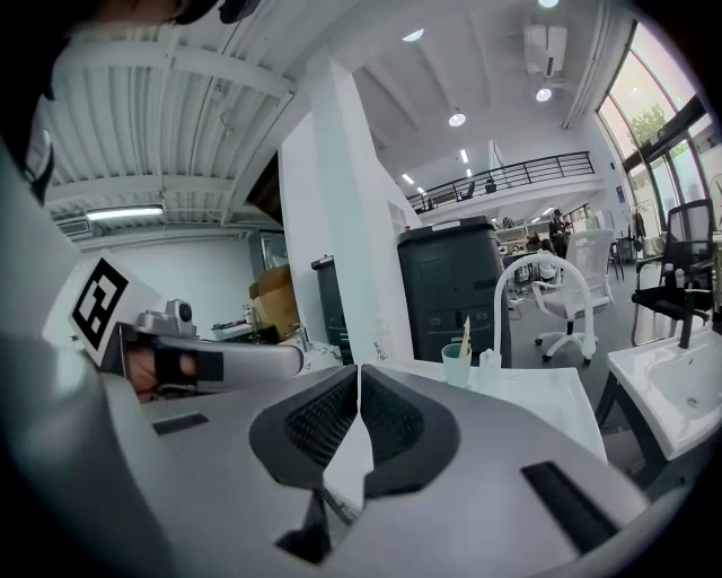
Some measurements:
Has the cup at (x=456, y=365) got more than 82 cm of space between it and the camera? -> No
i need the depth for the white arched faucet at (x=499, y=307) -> 31.9 cm
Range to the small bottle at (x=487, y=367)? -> 35.2 cm
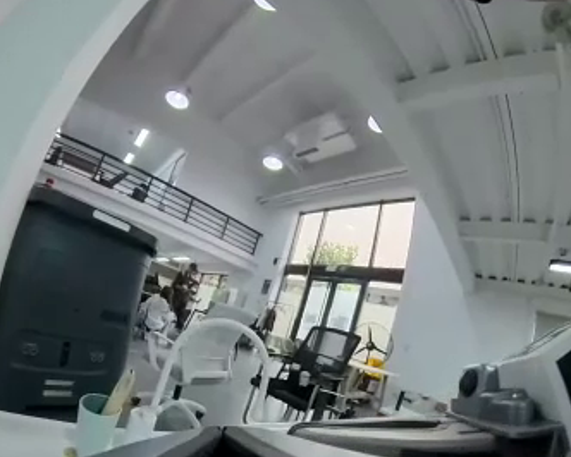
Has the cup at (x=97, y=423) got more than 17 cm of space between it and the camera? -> Yes
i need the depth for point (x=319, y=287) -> 596.5 cm
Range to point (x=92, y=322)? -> 63.2 cm
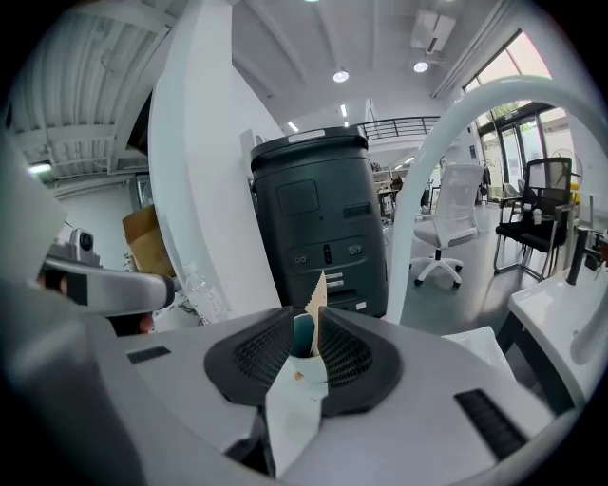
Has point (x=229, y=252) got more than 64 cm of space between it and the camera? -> No
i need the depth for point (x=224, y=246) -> 38.3 cm
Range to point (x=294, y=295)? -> 65.2 cm
